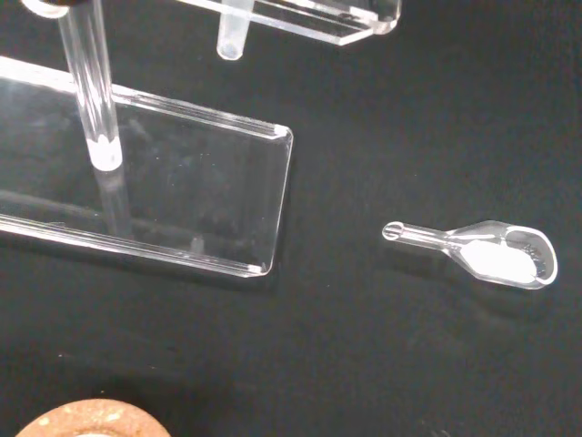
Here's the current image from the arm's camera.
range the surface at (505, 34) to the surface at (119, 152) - 11.7 inches.
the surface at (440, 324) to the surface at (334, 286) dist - 2.6 inches.
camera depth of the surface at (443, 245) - 13.1 inches.
